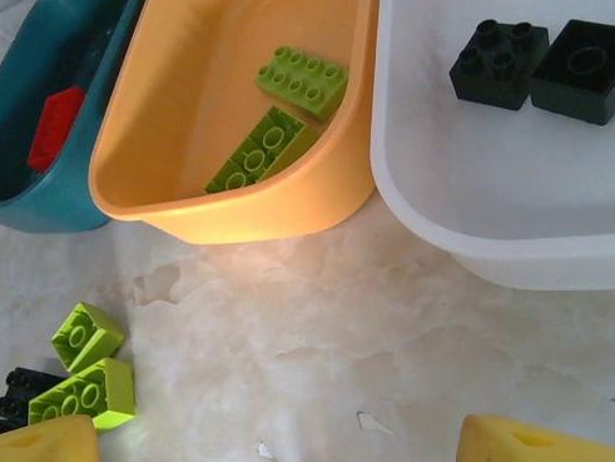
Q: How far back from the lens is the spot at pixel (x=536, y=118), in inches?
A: 9.0
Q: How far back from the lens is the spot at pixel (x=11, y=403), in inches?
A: 11.0
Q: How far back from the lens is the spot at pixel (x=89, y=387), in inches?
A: 10.2
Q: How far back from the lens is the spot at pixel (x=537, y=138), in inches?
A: 8.8
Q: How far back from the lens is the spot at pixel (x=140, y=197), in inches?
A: 11.3
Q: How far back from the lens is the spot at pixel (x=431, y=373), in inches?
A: 8.0
